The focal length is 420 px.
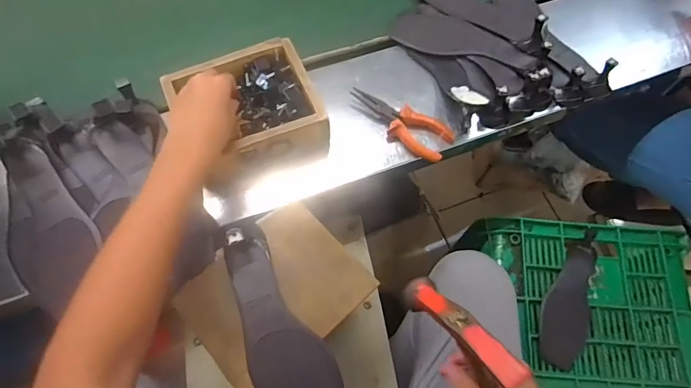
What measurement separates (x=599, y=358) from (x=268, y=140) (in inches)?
25.56

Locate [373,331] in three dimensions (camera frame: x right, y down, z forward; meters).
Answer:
(0.041, 0.199, 0.598)

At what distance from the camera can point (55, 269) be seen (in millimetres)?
499

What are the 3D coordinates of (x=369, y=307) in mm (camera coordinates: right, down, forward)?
(36, 168, 611)

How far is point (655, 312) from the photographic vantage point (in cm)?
71.2

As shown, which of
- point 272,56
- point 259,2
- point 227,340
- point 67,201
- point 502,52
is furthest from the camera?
point 259,2

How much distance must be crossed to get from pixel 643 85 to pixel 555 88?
175 mm

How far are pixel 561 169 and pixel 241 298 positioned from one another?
1061mm

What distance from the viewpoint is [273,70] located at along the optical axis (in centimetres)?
58.0

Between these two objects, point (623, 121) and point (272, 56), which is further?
point (623, 121)

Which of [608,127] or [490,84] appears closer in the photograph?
[490,84]

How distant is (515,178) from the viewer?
1316 millimetres

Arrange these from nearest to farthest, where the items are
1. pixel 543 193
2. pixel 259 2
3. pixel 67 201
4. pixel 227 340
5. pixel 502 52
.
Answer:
pixel 227 340 < pixel 67 201 < pixel 502 52 < pixel 259 2 < pixel 543 193

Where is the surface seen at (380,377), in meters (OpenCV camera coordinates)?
(0.050, 0.256, 0.575)

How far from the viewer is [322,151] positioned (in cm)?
57.8

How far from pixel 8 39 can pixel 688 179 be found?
116.4 centimetres

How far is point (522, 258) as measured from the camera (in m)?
0.75

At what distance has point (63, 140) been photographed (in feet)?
1.78

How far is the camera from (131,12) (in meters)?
0.72

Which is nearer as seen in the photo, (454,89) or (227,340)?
(227,340)

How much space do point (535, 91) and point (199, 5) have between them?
1.863 feet

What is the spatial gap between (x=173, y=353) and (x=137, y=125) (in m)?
0.31

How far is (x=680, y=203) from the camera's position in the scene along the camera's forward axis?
2.442 feet
